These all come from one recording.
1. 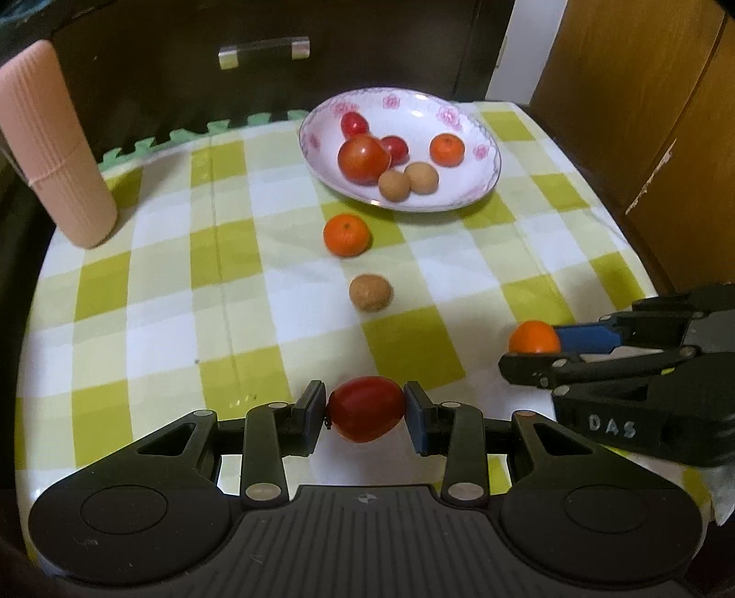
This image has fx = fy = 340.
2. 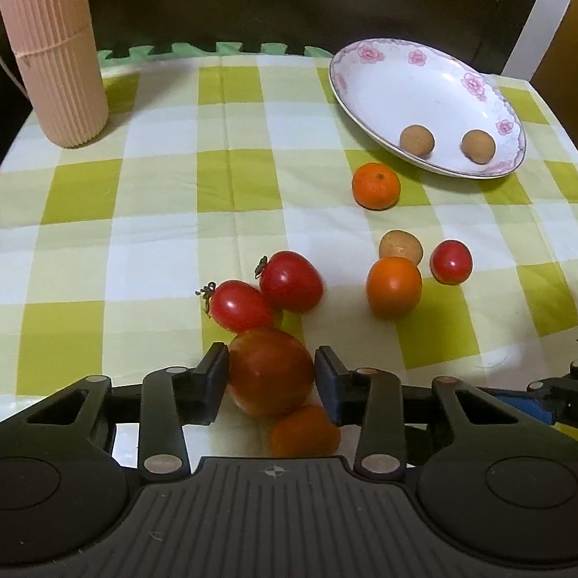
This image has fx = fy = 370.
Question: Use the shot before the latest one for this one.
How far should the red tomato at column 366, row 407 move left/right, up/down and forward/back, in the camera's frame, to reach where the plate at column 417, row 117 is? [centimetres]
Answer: 5.5 cm to the right, then 24.8 cm up, then 18.7 cm forward.

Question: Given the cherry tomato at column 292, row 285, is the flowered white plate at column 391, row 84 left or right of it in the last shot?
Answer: Right.

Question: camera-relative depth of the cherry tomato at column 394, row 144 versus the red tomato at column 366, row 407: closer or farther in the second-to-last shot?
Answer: Farther.

